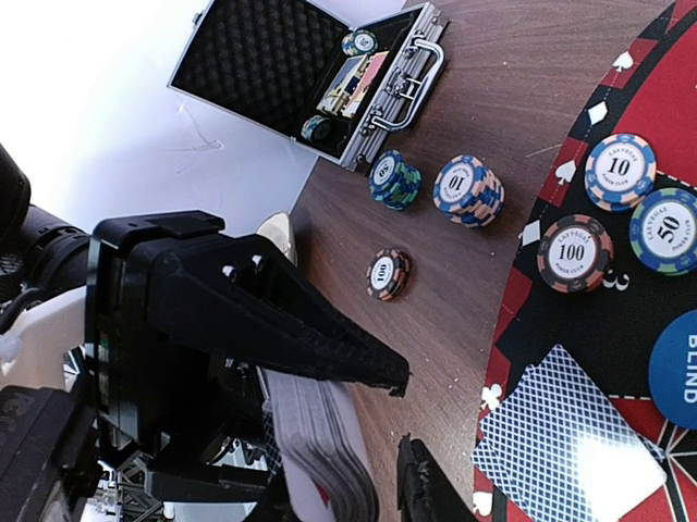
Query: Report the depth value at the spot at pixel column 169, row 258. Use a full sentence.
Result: The camera is separated from the spot at pixel column 169, row 258 by 0.09 metres.
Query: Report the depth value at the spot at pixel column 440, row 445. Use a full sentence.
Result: The camera is separated from the spot at pixel column 440, row 445 by 0.20 metres.
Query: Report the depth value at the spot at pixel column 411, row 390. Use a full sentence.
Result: The camera is separated from the spot at pixel column 411, row 390 by 0.24 metres.
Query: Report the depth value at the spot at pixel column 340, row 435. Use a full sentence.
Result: The camera is separated from the spot at pixel column 340, row 435 by 0.08 metres.
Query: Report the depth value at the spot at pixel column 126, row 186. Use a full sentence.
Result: The camera is separated from the spot at pixel column 126, row 186 by 0.48 metres.
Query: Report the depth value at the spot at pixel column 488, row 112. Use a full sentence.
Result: The camera is separated from the spot at pixel column 488, row 112 by 0.25 metres.
